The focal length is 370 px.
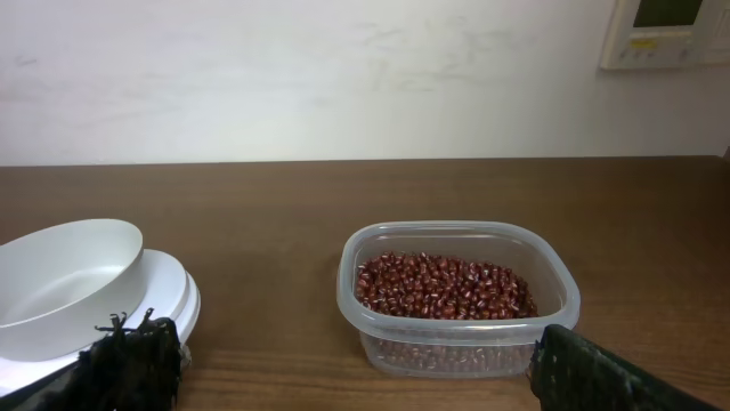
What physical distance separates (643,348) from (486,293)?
135 mm

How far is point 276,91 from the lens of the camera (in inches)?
22.80

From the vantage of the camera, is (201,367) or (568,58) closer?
(201,367)

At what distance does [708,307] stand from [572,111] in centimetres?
35.1

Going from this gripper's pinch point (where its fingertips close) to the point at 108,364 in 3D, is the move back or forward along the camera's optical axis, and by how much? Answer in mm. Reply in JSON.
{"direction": "back", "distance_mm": 23}

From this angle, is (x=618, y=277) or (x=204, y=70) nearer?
(x=618, y=277)

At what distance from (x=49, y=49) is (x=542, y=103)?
75.9 centimetres

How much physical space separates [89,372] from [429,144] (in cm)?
58.6

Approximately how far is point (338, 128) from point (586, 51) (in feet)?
1.263

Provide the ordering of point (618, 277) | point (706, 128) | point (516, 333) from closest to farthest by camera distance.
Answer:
point (516, 333) < point (618, 277) < point (706, 128)

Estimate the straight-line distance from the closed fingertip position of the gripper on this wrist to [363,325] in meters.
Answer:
0.140

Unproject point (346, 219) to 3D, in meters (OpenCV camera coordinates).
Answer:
(-0.020, 0.019, 0.465)

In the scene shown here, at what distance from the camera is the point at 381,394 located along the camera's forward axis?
262 mm

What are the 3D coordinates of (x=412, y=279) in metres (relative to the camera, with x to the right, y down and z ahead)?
(0.039, 0.058, 0.289)

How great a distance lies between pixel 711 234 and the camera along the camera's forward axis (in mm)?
413

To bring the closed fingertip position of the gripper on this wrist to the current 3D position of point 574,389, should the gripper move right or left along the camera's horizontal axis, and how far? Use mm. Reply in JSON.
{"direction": "right", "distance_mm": 47}

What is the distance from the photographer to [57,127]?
0.619m

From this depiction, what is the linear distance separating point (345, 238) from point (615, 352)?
0.891ft

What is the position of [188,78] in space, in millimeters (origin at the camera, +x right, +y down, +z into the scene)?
(-269, -197, 572)

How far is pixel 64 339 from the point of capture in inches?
9.32

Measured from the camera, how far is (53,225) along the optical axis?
0.477m

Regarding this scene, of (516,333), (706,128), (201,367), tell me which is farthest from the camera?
(706,128)

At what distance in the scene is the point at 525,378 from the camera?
10.53 inches

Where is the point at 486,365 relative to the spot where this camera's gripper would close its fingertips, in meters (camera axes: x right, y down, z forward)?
(0.085, 0.075, 0.157)

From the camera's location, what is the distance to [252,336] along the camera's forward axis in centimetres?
31.0

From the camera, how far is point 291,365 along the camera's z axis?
0.285 m

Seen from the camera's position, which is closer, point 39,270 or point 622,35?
point 39,270
